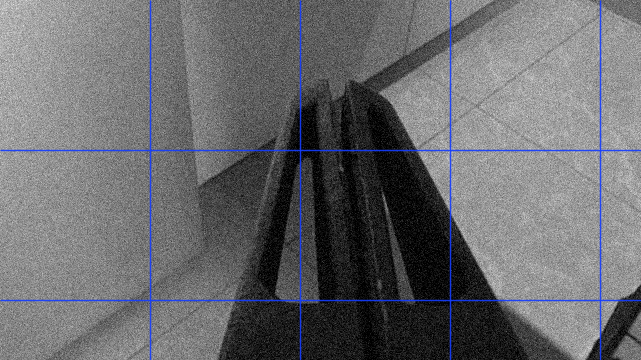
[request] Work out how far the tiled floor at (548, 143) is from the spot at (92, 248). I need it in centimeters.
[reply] 95.3 centimetres
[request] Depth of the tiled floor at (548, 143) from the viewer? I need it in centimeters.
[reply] 142.3 centimetres
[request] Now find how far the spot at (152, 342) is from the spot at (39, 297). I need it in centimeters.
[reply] 22.4 centimetres
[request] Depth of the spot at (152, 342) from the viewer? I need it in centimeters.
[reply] 109.7 centimetres
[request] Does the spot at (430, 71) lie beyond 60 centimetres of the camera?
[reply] yes
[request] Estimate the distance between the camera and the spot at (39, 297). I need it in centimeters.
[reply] 93.8 centimetres
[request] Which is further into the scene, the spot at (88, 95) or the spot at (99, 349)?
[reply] the spot at (99, 349)
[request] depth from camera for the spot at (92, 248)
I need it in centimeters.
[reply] 96.0 centimetres
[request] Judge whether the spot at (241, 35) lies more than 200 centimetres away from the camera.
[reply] no
